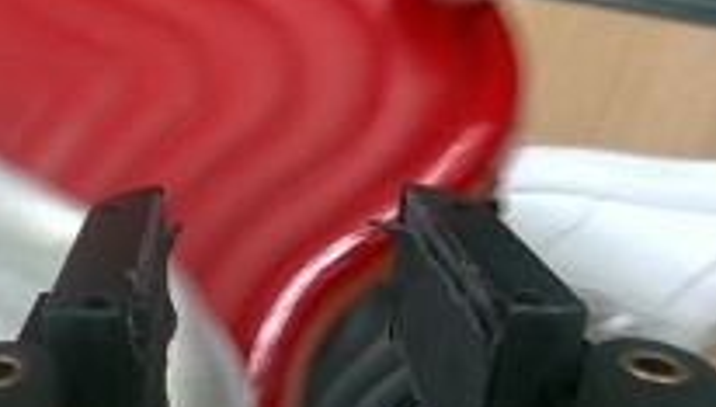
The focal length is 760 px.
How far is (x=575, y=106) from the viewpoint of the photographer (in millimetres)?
601

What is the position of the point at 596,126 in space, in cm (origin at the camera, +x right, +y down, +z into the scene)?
(16.9, -5.4, 59.1)

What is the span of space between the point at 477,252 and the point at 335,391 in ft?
1.135

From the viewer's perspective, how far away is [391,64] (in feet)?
0.846

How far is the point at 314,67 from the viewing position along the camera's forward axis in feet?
0.842

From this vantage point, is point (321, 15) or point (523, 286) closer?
point (523, 286)

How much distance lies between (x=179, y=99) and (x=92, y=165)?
0.121 ft

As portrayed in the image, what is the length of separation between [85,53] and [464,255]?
7.96 inches

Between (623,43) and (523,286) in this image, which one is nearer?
(523,286)

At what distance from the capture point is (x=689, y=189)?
0.462m

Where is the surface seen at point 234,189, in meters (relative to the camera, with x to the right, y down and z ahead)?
(-0.041, -0.005, 0.248)

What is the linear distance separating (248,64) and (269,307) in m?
0.084

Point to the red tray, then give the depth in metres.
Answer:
(189,36), 0.258 metres

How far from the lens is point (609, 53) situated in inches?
24.29

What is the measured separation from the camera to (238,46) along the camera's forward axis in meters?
0.257

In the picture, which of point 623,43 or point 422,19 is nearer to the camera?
point 422,19

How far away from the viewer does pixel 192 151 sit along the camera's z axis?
24.9 cm

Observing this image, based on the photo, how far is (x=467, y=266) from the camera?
9.1 cm
